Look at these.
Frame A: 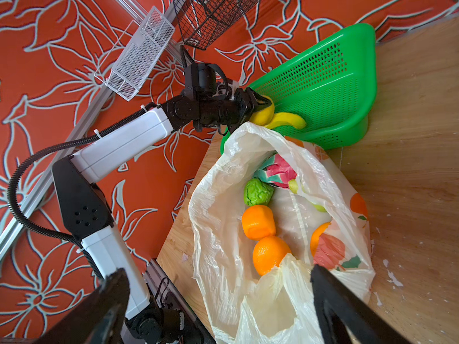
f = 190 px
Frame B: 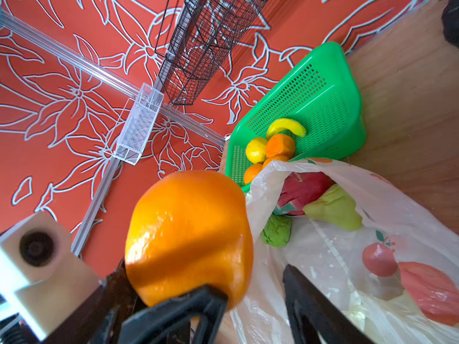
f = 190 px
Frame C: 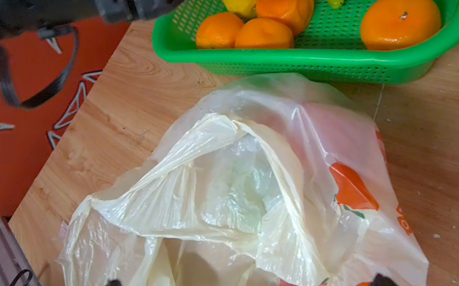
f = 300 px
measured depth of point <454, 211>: 251 millimeters
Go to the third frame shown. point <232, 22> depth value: 394 millimeters
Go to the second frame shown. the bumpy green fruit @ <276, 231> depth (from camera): 429 millimeters
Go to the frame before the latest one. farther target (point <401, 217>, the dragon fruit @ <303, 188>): The dragon fruit @ <303, 188>
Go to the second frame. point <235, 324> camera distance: 336 millimeters
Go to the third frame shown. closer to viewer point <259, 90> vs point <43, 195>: Point <259, 90>
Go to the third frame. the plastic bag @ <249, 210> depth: 251 millimeters
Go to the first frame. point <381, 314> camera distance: 268 millimeters
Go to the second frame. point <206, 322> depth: 97 millimeters
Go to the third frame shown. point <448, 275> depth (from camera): 240 millimeters
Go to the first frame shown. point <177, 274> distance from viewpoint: 599 millimeters
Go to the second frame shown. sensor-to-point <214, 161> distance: 958 millimeters
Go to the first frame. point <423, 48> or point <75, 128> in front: Point <423, 48>
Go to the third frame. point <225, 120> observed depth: 232 millimeters
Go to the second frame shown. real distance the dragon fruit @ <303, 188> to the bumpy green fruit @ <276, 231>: 109 millimeters
